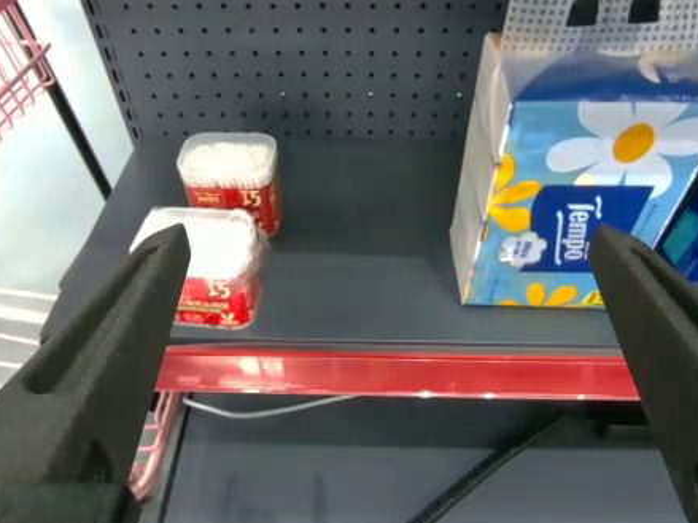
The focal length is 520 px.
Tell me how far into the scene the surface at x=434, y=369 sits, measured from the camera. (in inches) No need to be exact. approximately 17 inches
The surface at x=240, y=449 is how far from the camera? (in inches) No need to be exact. approximately 31 inches
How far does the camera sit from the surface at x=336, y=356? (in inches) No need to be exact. approximately 17 inches
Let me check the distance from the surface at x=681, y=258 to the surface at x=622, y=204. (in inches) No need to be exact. approximately 6 inches
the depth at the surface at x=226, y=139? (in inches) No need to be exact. approximately 19 inches
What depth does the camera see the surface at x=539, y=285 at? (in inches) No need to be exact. approximately 17 inches
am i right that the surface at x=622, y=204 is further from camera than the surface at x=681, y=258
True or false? false
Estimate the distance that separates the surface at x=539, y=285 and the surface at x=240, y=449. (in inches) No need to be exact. approximately 22 inches
